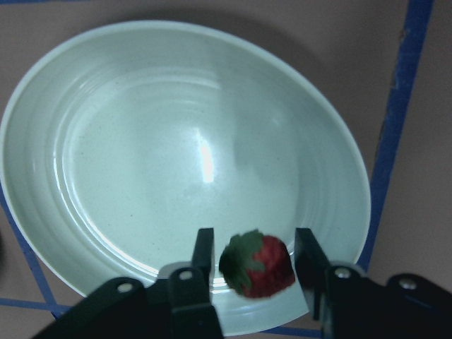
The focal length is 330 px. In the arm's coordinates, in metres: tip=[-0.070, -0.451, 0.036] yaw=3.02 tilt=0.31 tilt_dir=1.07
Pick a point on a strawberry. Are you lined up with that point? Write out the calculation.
Strawberry: at (255, 260)
Going straight down, the gripper lands at: (255, 248)
Gap right in the picture ≈ 0.001 m
Gap up in the picture ≈ 0.009 m, ignoring height (the point only appears below the landing spot because of the viewpoint)
Picture right, in the arm's axes = (cos(yaw), sin(yaw)) = (cos(3.02), sin(3.02)) = (-0.993, 0.121)
Picture up, in the arm's axes = (-sin(yaw), cos(yaw)) = (-0.121, -0.993)
Move = gap right × picture right + gap up × picture up = 0.001 × (-0.993, 0.121) + 0.009 × (-0.121, -0.993) = (-0.002, -0.009) m
Target = tip + move = (-0.070, -0.451) + (-0.002, -0.009) = (-0.072, -0.460) m
Distance to move = √((-0.002)² + (-0.009)²) = 0.009 m
Lined up (within 0.02 m)? 0.009 < 0.02, so yes
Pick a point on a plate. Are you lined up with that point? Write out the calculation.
Plate: at (150, 132)
Going straight down, the gripper lands at: (255, 248)
Gap right in the picture ≈ -0.060 m
Gap up in the picture ≈ 0.043 m
Picture right, in the arm's axes = (cos(yaw), sin(yaw)) = (cos(3.02), sin(3.02)) = (-0.993, 0.121)
Picture up, in the arm's axes = (-sin(yaw), cos(yaw)) = (-0.121, -0.993)
Move = gap right × picture right + gap up × picture up = -0.060 × (-0.993, 0.121) + 0.043 × (-0.121, -0.993) = (0.054, -0.050) m
Target = tip + move = (-0.070, -0.451) + (0.054, -0.050) = (-0.016, -0.501) m
Distance to move = √(0.054² + (-0.050)²) = 0.074 m
Lined up (within 0.02 m)? 0.074 ≥ 0.02, so no
